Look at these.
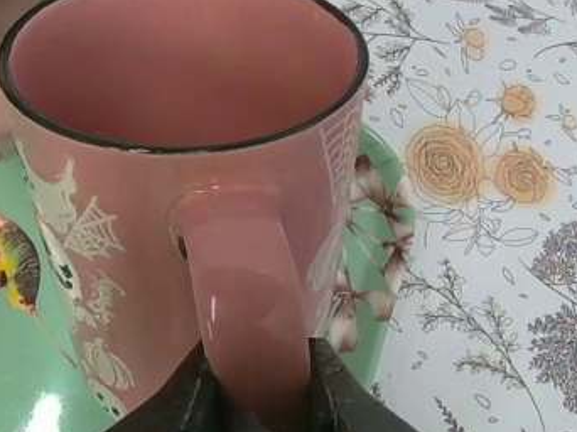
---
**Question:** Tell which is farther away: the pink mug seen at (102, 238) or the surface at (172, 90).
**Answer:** surface at (172, 90)

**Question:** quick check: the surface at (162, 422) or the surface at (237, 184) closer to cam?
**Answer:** surface at (162, 422)

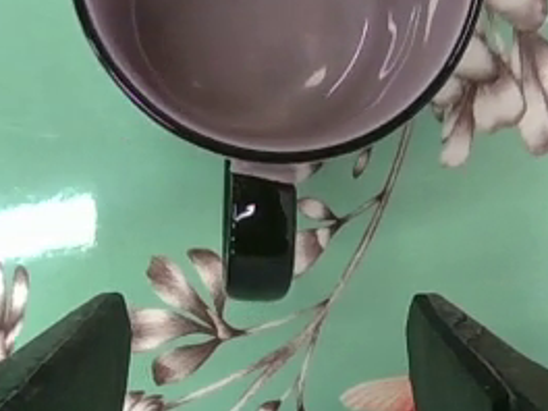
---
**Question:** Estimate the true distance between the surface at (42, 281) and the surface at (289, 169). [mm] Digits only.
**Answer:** 109

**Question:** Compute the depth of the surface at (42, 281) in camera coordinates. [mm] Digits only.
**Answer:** 254

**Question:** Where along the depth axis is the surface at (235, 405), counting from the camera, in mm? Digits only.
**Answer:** 264

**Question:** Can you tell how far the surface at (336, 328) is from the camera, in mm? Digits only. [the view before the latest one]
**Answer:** 271

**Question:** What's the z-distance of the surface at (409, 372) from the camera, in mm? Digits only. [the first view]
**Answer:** 276

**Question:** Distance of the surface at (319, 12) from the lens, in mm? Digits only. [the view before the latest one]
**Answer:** 175

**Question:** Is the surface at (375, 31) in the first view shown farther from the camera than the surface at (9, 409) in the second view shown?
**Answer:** yes

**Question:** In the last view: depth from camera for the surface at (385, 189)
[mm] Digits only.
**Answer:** 264

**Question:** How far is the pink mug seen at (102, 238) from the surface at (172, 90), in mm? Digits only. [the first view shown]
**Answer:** 66

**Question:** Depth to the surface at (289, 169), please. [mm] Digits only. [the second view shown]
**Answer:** 183

